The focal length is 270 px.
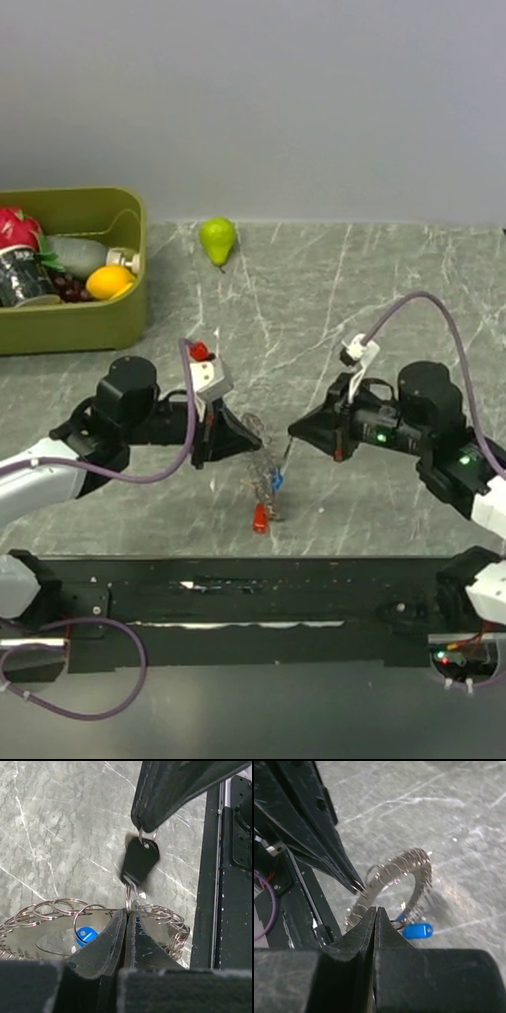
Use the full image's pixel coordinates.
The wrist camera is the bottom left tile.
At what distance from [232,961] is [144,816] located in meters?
0.260

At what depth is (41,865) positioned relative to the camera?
0.326 meters

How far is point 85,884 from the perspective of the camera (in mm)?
329

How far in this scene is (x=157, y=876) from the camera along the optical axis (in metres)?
0.358

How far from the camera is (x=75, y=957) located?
0.282 feet

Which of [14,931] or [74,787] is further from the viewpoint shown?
[74,787]

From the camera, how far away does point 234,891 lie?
375 mm

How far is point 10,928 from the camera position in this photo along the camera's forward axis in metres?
0.181

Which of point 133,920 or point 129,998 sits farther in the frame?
point 133,920

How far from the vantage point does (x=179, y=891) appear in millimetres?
356

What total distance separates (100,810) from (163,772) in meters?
0.268

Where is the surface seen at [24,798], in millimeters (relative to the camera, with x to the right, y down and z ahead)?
(-132, -116, 361)

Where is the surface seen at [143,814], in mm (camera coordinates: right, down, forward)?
(9, -37, 137)

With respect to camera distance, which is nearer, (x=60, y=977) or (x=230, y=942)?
(x=60, y=977)

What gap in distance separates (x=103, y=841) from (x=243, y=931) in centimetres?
22.0

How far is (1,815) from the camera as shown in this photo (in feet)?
1.124

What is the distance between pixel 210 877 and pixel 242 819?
0.122 meters
